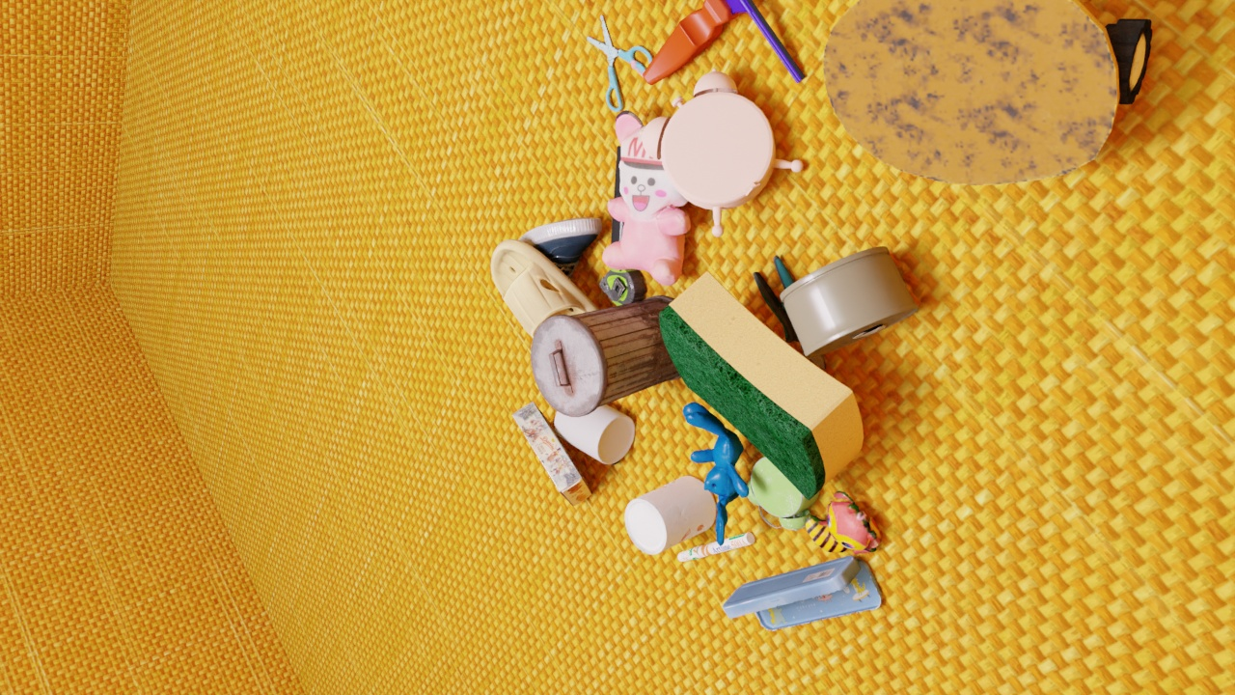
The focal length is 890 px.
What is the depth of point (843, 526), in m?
1.038
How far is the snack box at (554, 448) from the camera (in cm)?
138.7
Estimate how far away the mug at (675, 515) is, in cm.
123.2
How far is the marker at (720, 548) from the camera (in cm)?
124.6
